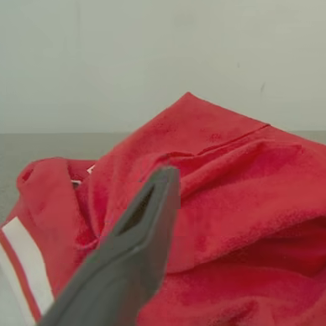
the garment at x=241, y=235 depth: 0.184 m
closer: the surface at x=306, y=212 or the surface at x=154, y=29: The surface at x=306, y=212
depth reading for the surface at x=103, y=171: 0.225 m
